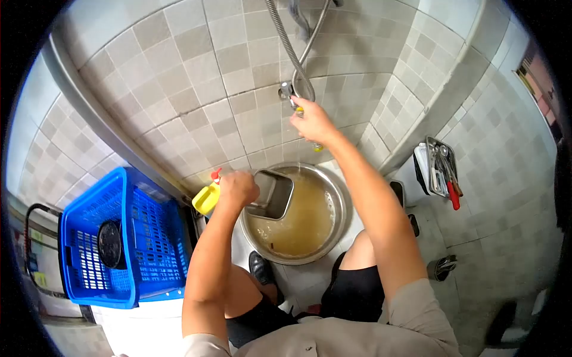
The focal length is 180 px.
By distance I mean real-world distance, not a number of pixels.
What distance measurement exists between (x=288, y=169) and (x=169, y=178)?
0.533 m

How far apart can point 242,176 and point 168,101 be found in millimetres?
281

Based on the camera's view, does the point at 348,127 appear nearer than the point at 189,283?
No

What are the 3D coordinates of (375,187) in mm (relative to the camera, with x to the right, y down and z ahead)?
(155, 4, 302)

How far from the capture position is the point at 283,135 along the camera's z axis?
67.4 cm

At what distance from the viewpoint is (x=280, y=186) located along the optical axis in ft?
2.051

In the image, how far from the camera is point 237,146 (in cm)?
64.5

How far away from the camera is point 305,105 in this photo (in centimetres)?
37.6

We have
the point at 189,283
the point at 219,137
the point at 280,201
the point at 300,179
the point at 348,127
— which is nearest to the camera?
the point at 189,283

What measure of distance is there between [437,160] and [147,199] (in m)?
1.282

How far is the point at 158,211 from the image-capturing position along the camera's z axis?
0.606m

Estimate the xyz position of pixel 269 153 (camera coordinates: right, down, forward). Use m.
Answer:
(-0.080, -0.132, 0.752)

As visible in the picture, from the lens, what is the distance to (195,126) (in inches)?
18.58

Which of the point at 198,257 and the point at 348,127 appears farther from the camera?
the point at 348,127

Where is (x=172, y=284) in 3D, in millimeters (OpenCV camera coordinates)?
(-449, 381, 529)

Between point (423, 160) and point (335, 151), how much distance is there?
23.78 inches

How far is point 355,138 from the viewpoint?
2.855ft

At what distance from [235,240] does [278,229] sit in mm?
237

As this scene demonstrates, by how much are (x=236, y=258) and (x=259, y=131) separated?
23.36 inches

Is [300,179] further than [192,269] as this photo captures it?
Yes

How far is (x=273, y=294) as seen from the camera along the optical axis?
729 millimetres

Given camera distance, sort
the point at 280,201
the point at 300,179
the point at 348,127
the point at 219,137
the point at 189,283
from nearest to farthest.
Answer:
the point at 189,283 < the point at 219,137 < the point at 280,201 < the point at 348,127 < the point at 300,179

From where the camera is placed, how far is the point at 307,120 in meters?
0.368
